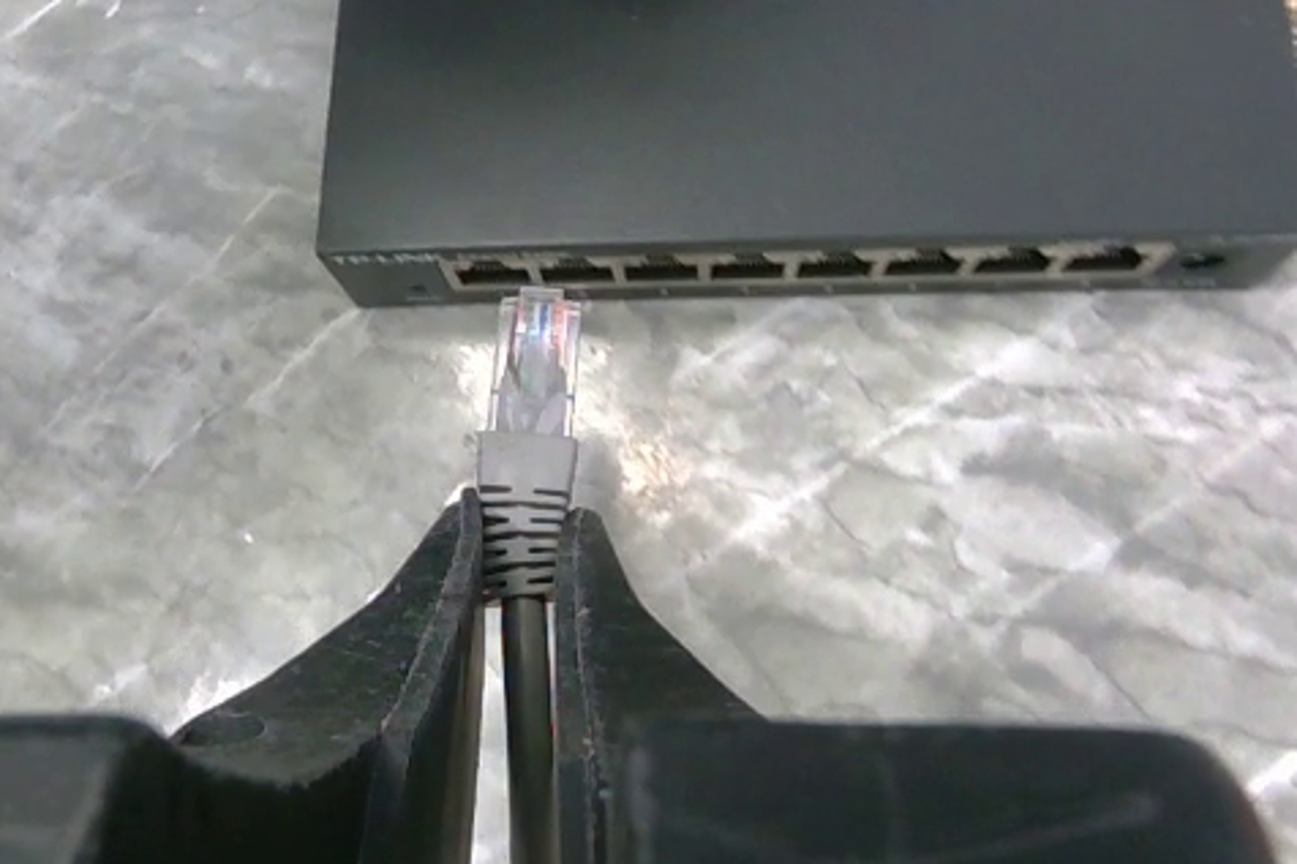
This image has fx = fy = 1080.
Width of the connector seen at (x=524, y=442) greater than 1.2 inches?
No

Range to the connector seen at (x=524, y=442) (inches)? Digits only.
5.7

